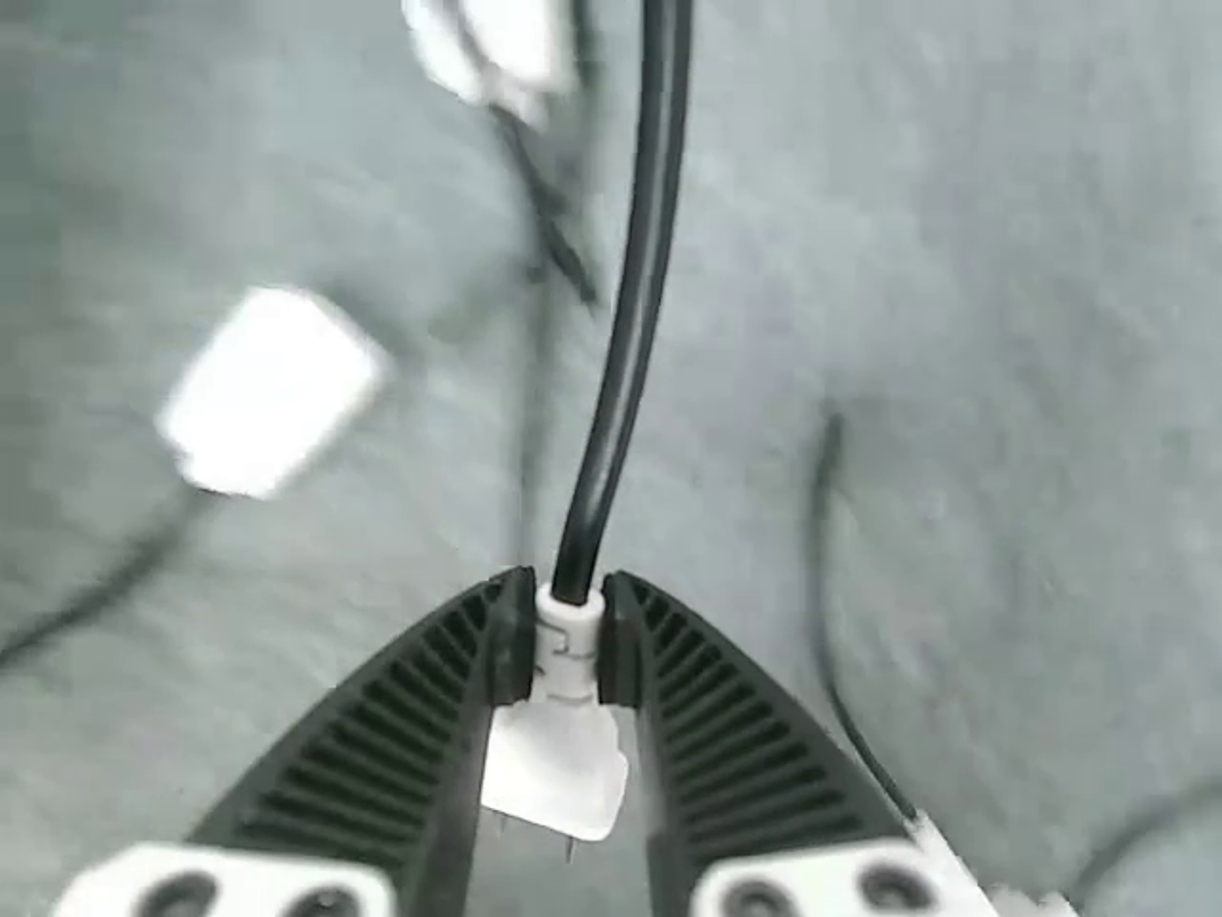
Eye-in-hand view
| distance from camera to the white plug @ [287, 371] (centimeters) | 23.8 |
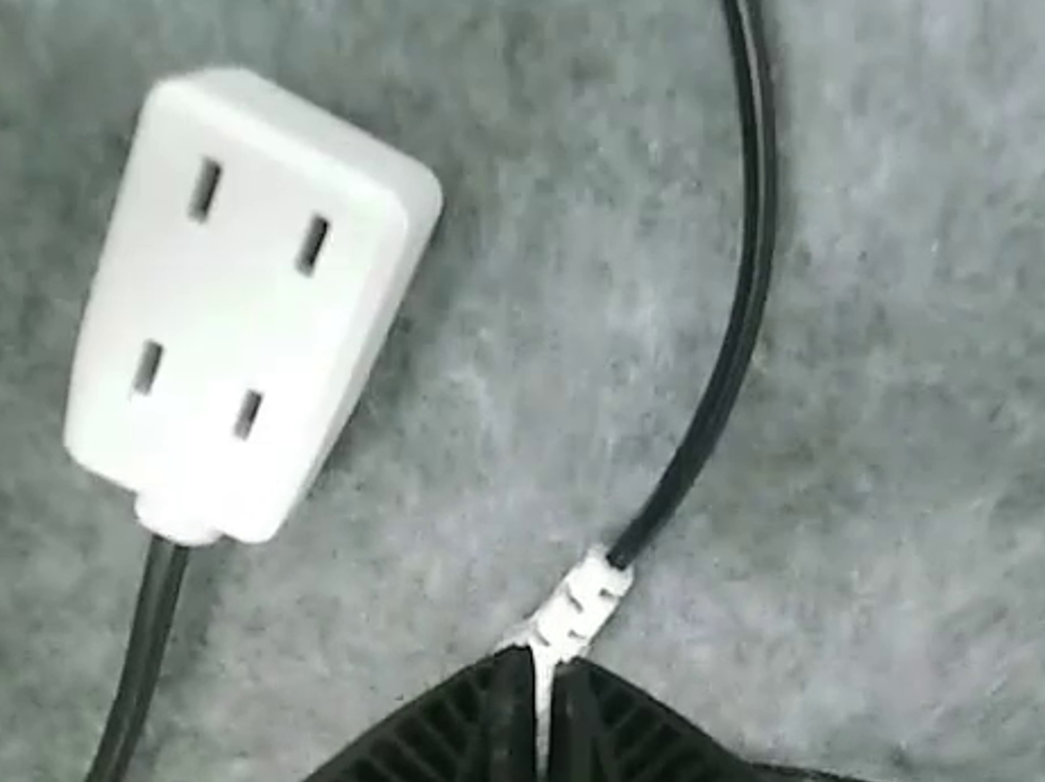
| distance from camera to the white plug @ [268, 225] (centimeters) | 11.7 |
